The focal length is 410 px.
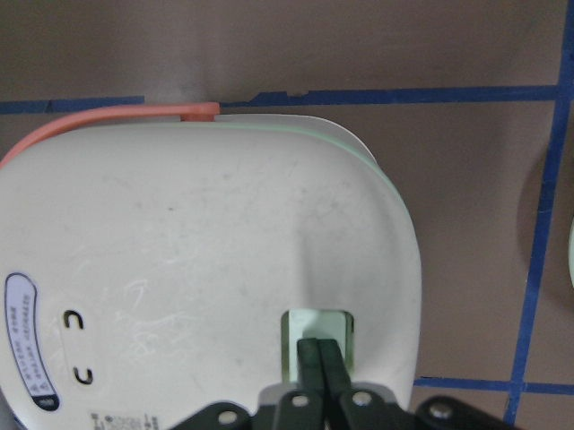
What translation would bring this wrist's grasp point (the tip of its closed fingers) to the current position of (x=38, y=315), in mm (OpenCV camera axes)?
(-111, -19, 2)

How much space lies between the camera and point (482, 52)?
0.28 metres

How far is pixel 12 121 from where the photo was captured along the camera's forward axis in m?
0.34

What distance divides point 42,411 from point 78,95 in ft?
0.79

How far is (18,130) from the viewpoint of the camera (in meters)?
0.34

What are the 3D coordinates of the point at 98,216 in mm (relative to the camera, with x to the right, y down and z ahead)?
(-70, 1, 150)

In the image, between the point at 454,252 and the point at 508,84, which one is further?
the point at 454,252

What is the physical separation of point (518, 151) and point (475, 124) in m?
0.04

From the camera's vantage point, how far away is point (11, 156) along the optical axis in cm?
17.8

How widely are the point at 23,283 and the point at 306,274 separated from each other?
4.31 inches

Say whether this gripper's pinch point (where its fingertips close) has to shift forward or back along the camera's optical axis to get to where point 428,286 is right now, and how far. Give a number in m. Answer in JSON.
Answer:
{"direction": "forward", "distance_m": 0.172}

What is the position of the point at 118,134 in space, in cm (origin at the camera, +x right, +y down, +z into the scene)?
(-6.5, -2.9, 15.6)

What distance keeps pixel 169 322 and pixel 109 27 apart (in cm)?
25.1

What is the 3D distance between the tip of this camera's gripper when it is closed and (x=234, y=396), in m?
0.04

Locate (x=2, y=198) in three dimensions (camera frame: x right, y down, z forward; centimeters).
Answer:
(-11.0, -0.5, 15.6)

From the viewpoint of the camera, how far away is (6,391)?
0.18 m

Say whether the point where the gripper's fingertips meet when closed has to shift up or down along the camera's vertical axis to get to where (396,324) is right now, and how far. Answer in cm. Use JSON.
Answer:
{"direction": "up", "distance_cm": 1.9}

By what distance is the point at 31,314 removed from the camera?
16.2 cm

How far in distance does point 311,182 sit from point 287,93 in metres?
0.18

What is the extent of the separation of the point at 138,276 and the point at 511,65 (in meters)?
0.27

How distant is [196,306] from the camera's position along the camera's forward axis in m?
0.15

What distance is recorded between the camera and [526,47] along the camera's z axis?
27.5cm

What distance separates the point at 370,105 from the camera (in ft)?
0.98

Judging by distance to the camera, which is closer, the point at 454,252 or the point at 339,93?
the point at 339,93

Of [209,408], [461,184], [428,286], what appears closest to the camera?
[209,408]

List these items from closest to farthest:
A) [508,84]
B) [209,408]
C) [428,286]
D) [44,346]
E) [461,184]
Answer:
[209,408] → [44,346] → [508,84] → [461,184] → [428,286]
